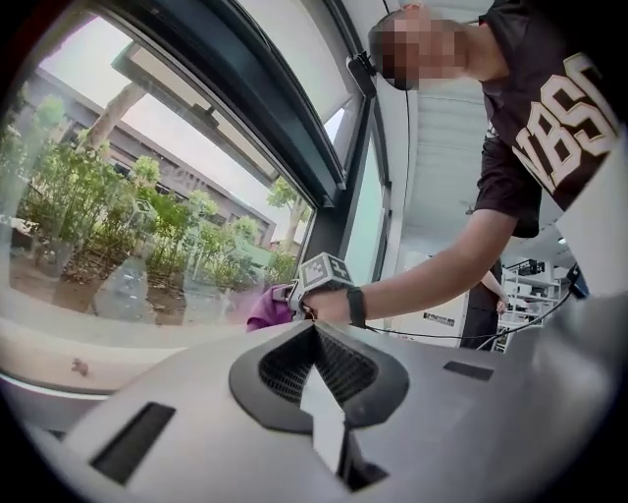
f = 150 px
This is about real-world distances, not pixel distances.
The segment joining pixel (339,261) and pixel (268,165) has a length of 27.7 centimeters.
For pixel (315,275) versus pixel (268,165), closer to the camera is pixel (315,275).
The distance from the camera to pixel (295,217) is 44.6 centimeters.
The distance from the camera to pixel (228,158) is 24.4 centimeters.
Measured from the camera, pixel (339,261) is 29.7 centimeters away.
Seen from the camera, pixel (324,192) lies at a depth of 39.5 centimeters.
